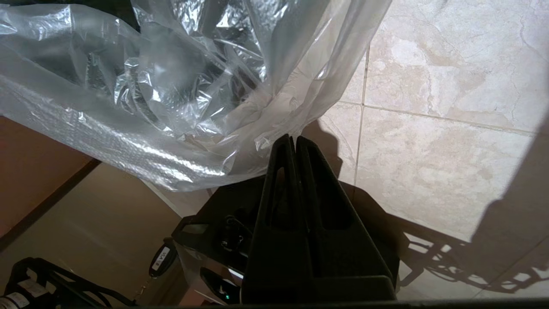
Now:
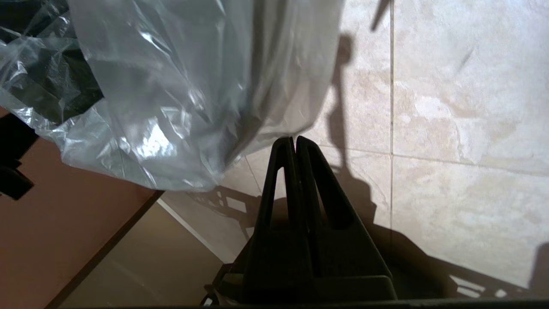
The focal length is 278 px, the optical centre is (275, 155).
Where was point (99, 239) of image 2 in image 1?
[46, 187]
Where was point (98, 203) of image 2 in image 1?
[45, 148]
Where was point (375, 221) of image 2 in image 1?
[339, 177]
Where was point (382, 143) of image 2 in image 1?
[354, 93]
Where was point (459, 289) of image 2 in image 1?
[410, 245]
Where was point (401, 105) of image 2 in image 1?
[378, 49]
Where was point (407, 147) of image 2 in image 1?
[378, 98]
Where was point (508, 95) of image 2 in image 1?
[484, 41]
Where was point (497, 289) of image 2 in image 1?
[444, 244]
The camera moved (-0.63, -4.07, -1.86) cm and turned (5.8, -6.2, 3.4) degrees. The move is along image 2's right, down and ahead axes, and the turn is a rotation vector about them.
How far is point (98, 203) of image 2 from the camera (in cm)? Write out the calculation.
In image 1: (45, 148)
Lens distortion: small
Without the rotation = (45, 148) rotated by (-5.8, 6.2, -3.4) degrees = (92, 187)
Parallax in y = 187 − 203 = -16 px
Pixels from centre = 187 − 155 = 32 px
Depth = (focal length × move down − pixels from centre × move ahead) ÷ parallax = (278 × (-4.07) − 32 × (-1.86)) ÷ (-16) = (-1131.46 − (-59.52)) ÷ (-16) = -1071.94 ÷ (-16) = 67.0 cm
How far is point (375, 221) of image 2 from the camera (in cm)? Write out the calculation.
In image 1: (339, 177)
Lens distortion: small
Without the rotation = (339, 177) rotated by (-5.8, 6.2, -3.4) degrees = (375, 202)
Parallax in y = 202 − 221 = -19 px
Pixels from centre = 202 − 155 = 47 px
Depth = (focal length × move down − pixels from centre × move ahead) ÷ parallax = (278 × (-4.07) − 47 × (-1.86)) ÷ (-19) = (-1131.46 − (-87.42)) ÷ (-19) = -1044.04 ÷ (-19) = 54.9 cm
